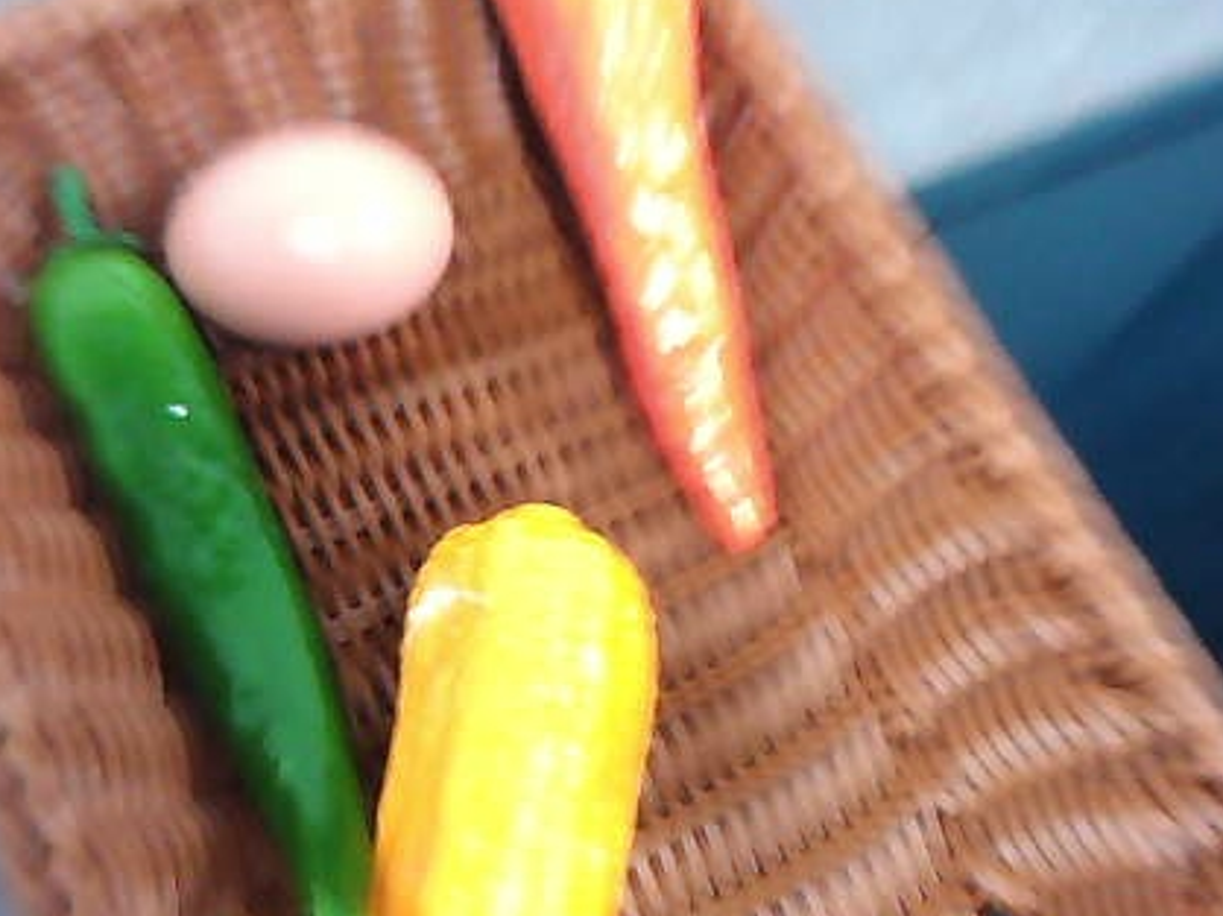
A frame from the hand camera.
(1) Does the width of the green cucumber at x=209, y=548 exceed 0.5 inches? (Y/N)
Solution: Y.
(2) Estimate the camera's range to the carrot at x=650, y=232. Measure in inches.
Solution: 10.7
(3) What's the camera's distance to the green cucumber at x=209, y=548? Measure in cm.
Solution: 25.7
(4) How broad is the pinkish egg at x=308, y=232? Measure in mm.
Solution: 59
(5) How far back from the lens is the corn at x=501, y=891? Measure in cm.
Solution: 22.3
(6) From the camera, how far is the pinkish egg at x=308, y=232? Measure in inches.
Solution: 10.6
